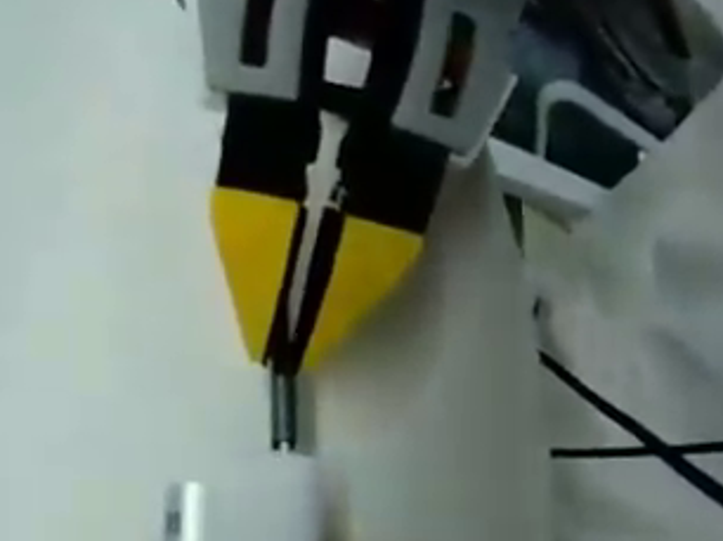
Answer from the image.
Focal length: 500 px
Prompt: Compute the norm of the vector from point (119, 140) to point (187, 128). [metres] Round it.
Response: The 3D distance between point (119, 140) and point (187, 128) comes to 0.03 m.

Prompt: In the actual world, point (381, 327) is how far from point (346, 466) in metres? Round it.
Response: The 3D distance between point (381, 327) and point (346, 466) comes to 0.05 m.

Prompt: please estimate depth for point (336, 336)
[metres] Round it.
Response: As far as I can tell, point (336, 336) is 0.13 m from the camera.

